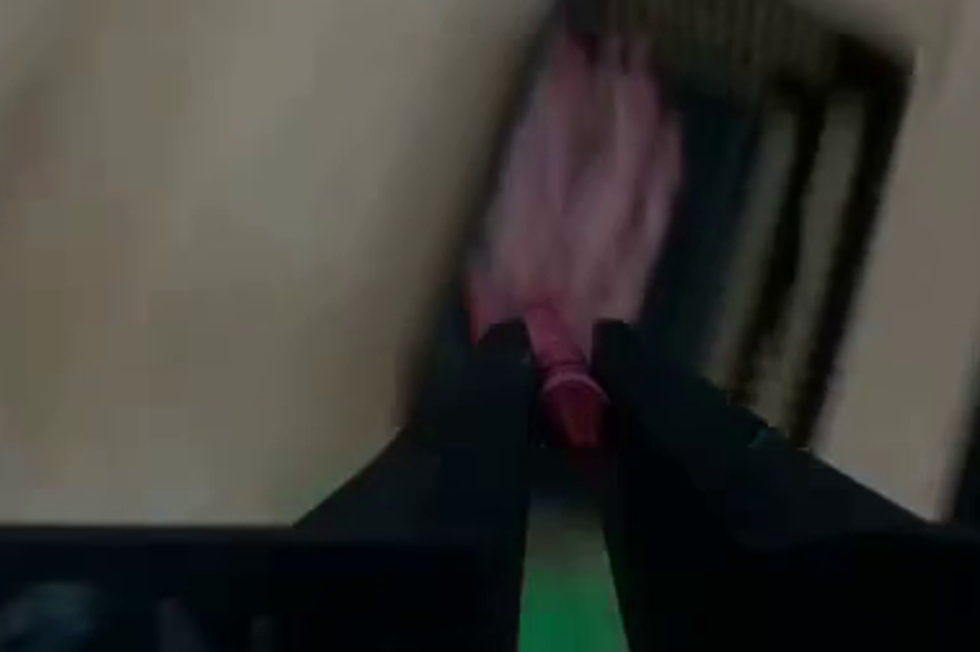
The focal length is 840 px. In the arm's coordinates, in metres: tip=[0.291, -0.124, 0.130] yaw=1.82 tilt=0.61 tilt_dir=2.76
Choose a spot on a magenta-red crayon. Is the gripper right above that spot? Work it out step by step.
Magenta-red crayon: pixel (562, 389)
Where the gripper would land: (337, 346)
Offset right in the picture ≈ -0.008 m, after correcting for the viewing angle (in raw pixels, the point is right of the landing spot)
Offset up in the picture ≈ -0.002 m
Picture right, in the arm's axes = (cos(yaw), sin(yaw)) = (cos(1.82), sin(1.82)) = (-0.247, 0.969)
Picture up, in the arm's axes = (-sin(yaw), cos(yaw)) = (-0.969, -0.247)
Move = offset right × picture right + offset up × picture up = -0.008 × (-0.247, 0.969) + (-0.002) × (-0.969, -0.247) = (0.004, -0.007) m
Target = tip + move = (0.291, -0.124) + (0.004, -0.007) = (0.295, -0.131) m
Distance to move = √(0.004² + (-0.007)²) = 0.008 m
Lined up (within 0.02 m)? 0.008 < 0.02, so yes
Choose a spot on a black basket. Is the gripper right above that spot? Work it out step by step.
Black basket: pixel (738, 236)
Where the gripper would land: (337, 346)
Offset right in the picture ≈ 0.125 m
Offset up in the picture ≈ 0.034 m
Picture right, in the arm's axes = (cos(yaw), sin(yaw)) = (cos(1.82), sin(1.82)) = (-0.247, 0.969)
Picture up, in the arm's axes = (-sin(yaw), cos(yaw)) = (-0.969, -0.247)
Move = offset right × picture right + offset up × picture up = 0.125 × (-0.247, 0.969) + 0.034 × (-0.969, -0.247) = (-0.064, 0.113) m
Target = tip + move = (0.291, -0.124) + (-0.064, 0.113) = (0.227, -0.011) m
Distance to move = √((-0.064)² + 0.113²) = 0.130 m
Lined up (within 0.02 m)? 0.130 ≥ 0.02, so no
